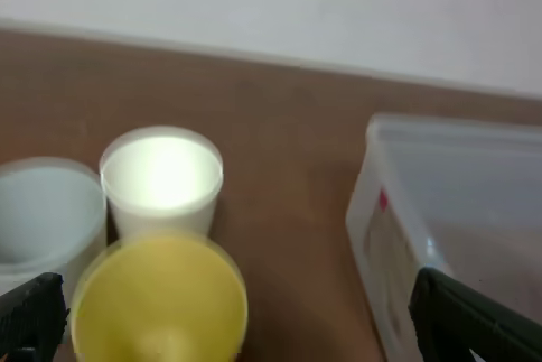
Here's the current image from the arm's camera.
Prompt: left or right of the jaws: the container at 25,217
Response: left

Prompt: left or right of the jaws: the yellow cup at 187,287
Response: left

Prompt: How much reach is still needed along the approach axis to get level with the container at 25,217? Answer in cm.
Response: 12.2

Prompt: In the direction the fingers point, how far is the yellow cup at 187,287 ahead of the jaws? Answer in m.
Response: 0.077

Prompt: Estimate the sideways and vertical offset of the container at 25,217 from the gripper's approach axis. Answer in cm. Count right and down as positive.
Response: [-13.3, 6.3]

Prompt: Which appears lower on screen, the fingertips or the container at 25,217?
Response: the fingertips

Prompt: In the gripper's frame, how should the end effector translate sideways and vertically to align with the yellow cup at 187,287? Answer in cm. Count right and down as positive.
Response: [-2.3, 7.7]

